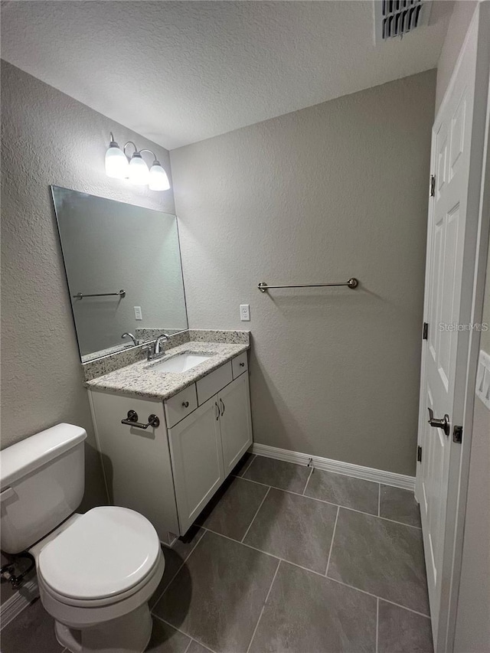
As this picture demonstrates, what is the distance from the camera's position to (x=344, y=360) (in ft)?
5.88

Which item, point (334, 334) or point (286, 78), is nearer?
point (286, 78)

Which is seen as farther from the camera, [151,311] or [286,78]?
[151,311]

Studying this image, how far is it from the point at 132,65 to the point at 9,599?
2.35 metres

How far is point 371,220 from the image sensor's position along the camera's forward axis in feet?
5.22

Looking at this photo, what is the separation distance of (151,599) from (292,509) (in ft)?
2.68

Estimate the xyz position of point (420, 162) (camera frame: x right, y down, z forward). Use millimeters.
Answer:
(904, -842, 1450)

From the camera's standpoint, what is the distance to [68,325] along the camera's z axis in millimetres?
1420

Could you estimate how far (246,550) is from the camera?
1433 millimetres

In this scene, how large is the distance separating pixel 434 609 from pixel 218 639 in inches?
31.8

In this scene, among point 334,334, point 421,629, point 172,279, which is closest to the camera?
point 421,629

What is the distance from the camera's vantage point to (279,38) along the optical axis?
3.76 ft

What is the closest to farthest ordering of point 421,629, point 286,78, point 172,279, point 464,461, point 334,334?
point 464,461 < point 421,629 < point 286,78 < point 334,334 < point 172,279

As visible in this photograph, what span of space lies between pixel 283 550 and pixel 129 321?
1539 millimetres

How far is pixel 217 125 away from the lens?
175 cm

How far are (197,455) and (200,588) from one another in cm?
55

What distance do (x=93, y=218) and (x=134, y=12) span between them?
880mm

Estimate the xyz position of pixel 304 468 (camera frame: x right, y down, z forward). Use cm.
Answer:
(42, 101, 200)

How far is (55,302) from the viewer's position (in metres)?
1.36

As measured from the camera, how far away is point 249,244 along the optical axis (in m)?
1.91

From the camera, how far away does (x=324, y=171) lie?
1.65 metres

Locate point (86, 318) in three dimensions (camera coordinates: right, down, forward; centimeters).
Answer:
(-85, -5, 152)

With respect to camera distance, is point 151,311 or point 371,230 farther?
point 151,311
